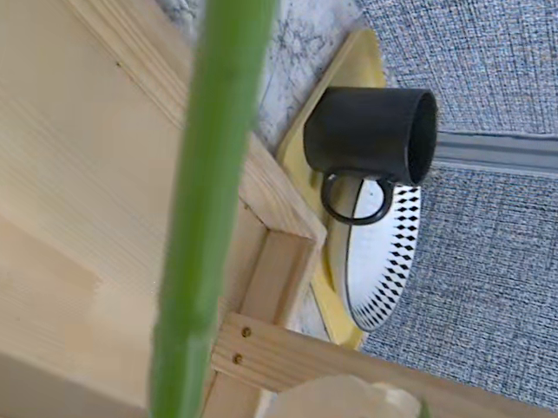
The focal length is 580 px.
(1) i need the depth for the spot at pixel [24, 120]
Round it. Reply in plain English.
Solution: In camera coordinates, the spot at pixel [24, 120] has a depth of 29 cm.
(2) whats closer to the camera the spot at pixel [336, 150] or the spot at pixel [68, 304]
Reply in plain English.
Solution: Of the spot at pixel [68, 304] and the spot at pixel [336, 150], the one nearer the lens is the spot at pixel [68, 304].
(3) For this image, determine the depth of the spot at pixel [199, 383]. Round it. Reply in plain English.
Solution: The camera sees the spot at pixel [199, 383] at a depth of 7 cm.
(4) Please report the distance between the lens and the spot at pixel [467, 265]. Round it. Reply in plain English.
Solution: The spot at pixel [467, 265] has a depth from the camera of 86 cm.
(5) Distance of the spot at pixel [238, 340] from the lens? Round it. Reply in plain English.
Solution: The camera sees the spot at pixel [238, 340] at a depth of 48 cm.
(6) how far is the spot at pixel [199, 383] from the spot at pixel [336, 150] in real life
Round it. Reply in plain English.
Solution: The direct distance between the spot at pixel [336, 150] and the spot at pixel [199, 383] works out to 48 cm.
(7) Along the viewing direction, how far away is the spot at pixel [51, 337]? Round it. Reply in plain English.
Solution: From the lens, the spot at pixel [51, 337] is about 33 cm away.
